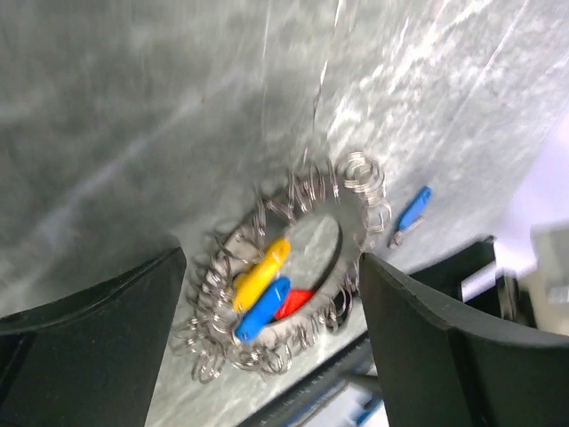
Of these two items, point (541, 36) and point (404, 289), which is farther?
point (541, 36)

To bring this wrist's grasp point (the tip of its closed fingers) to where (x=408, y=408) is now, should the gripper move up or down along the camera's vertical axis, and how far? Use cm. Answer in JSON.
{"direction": "down", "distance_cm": 3.3}

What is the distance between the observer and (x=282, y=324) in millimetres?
244

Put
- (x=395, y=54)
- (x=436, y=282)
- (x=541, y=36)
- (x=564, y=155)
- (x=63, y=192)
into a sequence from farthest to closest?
(x=564, y=155) > (x=541, y=36) > (x=436, y=282) > (x=395, y=54) > (x=63, y=192)

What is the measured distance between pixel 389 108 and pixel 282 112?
0.284ft

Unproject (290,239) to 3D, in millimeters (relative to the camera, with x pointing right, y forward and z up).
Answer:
(4, 210, -14)

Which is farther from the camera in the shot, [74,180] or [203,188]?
[203,188]

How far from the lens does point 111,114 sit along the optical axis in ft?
0.345

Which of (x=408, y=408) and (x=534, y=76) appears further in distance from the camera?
(x=534, y=76)

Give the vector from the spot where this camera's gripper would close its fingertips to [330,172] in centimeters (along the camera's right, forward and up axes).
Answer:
(3.3, 5.0, 4.3)

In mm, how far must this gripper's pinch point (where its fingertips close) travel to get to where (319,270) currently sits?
118

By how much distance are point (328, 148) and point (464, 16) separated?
0.395ft

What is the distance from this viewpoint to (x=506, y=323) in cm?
8.0

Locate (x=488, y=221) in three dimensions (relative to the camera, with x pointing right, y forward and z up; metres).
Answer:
(0.364, 0.612, -0.009)

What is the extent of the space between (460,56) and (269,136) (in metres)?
0.163

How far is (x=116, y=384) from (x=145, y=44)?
96 millimetres

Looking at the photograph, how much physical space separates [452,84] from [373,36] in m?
0.111

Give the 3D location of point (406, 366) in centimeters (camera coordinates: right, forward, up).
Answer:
(3.3, 9.2, -4.0)

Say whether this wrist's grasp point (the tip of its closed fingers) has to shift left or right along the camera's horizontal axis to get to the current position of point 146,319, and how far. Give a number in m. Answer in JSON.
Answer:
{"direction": "left", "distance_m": 0.038}

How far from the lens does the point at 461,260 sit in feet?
0.816

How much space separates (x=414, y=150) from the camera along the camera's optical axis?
0.258 metres

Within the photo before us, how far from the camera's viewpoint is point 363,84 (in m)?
0.177

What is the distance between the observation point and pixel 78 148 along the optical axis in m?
0.104

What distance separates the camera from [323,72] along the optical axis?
154 mm

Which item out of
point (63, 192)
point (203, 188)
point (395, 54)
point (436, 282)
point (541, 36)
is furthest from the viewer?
point (541, 36)

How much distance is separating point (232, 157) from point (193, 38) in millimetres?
49

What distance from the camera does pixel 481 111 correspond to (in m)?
0.307
